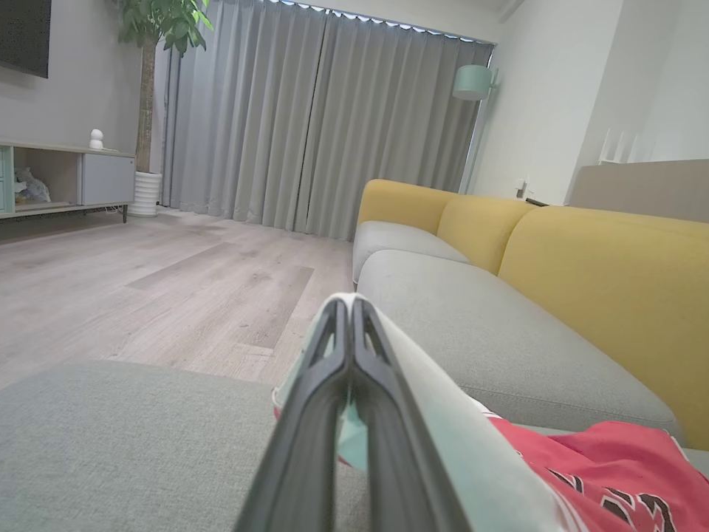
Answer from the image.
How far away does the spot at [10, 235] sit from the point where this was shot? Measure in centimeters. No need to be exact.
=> 182 centimeters
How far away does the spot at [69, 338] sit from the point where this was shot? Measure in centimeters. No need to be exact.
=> 103 centimeters
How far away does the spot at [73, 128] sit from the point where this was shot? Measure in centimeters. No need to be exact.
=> 236 centimeters
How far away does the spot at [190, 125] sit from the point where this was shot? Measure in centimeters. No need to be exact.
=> 342 centimeters
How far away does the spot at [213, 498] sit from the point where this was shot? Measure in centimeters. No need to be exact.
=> 24 centimeters
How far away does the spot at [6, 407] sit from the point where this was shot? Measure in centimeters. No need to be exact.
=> 29 centimeters
